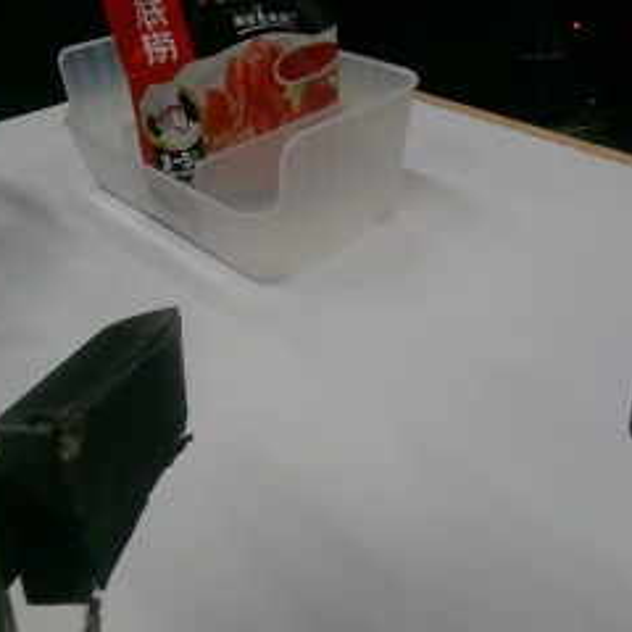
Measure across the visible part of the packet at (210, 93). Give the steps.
Actual size ≈ 13.4 cm
Edges: (130, 93), (335, 93)
Size in the image = 335 - 130 = 205 px
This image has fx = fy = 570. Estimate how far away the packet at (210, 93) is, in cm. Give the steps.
Distance = focal length * actual size / size in the image = 570 * 13.4 / 205 = 37.3 cm
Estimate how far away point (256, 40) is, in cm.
35.7
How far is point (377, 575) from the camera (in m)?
0.211
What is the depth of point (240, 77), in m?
0.359
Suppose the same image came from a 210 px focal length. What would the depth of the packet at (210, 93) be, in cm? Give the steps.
Distance = focal length * actual size / size in the image = 210 * 13.4 / 205 = 13.7 cm
